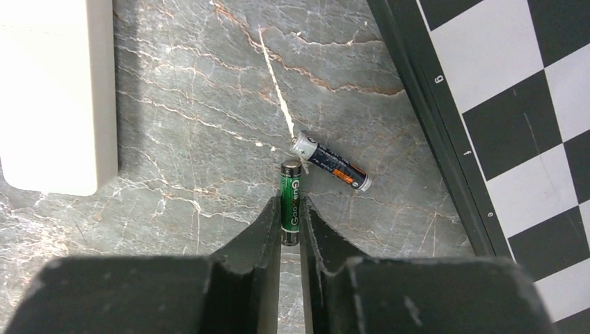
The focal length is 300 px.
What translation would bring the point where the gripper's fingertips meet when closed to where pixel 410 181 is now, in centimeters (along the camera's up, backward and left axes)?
(1.0, -0.4, -6.1)

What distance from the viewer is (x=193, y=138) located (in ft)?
0.455

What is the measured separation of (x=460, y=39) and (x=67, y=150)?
0.513 ft

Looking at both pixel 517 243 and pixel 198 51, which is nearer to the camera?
pixel 198 51

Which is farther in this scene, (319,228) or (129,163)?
(129,163)

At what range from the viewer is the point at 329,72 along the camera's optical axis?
0.133 m

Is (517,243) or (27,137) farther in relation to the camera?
(517,243)

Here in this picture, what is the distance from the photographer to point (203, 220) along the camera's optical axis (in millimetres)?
154

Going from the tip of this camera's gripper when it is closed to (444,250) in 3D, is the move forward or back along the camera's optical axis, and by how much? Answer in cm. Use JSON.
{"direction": "forward", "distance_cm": 2.1}

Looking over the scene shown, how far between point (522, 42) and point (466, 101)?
2.8 cm

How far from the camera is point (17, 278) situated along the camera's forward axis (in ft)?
0.519

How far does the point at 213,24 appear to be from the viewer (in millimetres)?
123

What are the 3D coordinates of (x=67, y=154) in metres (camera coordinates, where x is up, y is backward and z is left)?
(0.005, -0.116, 0.088)

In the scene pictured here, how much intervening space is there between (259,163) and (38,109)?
0.287 ft

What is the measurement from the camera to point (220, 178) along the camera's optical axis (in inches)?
5.76

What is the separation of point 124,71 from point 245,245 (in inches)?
3.74

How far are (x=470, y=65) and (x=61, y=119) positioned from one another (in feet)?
0.515

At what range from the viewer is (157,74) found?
128 mm

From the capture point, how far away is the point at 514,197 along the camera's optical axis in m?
0.138

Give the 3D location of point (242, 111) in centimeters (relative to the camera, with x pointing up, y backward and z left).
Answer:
(2.5, -13.6, 2.3)

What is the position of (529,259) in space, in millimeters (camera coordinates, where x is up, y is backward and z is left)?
(-47, -152, -120)

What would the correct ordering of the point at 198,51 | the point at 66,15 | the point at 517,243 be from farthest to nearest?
1. the point at 517,243
2. the point at 198,51
3. the point at 66,15

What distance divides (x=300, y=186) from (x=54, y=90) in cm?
10.4

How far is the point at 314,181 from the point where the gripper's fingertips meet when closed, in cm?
1.5

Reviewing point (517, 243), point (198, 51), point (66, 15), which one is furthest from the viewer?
point (517, 243)

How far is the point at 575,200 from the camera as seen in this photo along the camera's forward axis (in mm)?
140

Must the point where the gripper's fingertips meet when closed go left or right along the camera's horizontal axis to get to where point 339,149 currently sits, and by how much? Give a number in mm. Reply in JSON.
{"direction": "right", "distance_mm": 24}
